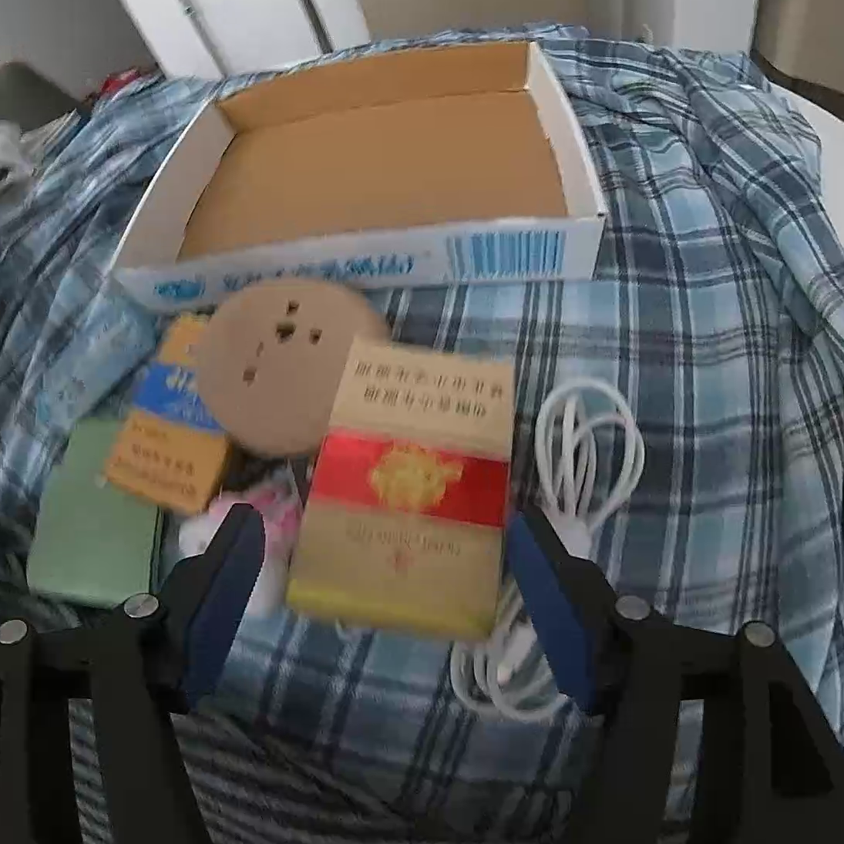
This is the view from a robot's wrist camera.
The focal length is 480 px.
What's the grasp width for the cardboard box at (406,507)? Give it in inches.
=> 2.0 inches
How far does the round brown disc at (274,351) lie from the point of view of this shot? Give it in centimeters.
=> 18.4 centimeters
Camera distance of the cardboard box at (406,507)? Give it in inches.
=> 4.6 inches
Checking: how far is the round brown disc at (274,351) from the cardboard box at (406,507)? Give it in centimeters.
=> 9.5 centimeters
